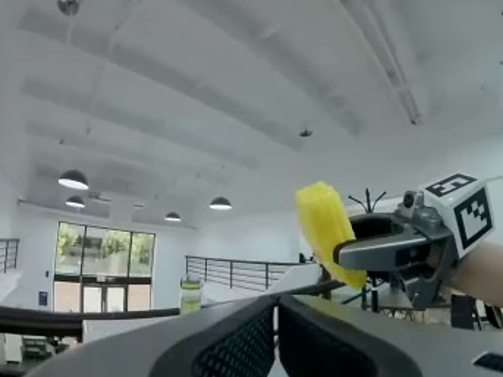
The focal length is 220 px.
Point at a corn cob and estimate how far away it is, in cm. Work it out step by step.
Location: (321, 229)
Edges: (310, 246), (352, 230)
Apparent size = sqrt((352 - 310)**2 + (246 - 230)**2) = 45 px
Physical size ~ 4.6 cm
Distance = focal length * physical size / apparent size = 220 * 4.6 / 45 = 22.5 cm
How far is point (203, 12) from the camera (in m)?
1.91
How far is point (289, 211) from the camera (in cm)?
533.6
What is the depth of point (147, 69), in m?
2.74
